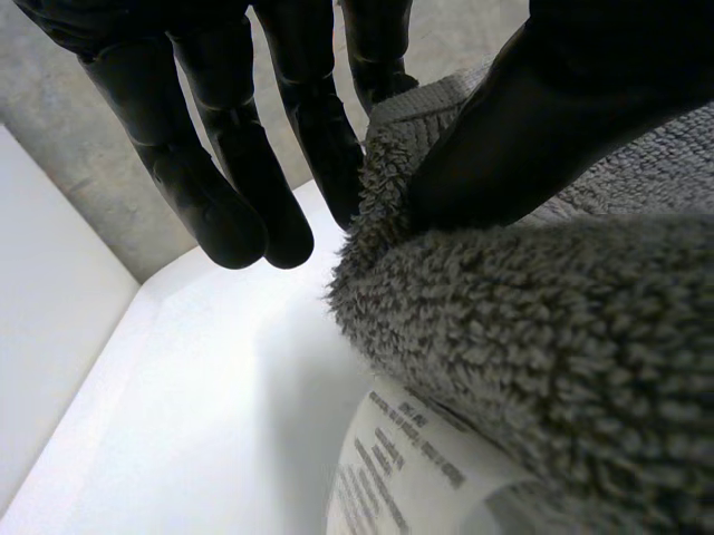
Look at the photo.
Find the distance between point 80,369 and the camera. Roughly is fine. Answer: 378mm.
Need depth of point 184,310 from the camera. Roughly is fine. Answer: 398mm.
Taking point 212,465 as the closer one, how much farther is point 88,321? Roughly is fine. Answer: 217mm.
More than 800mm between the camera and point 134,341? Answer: Nope.
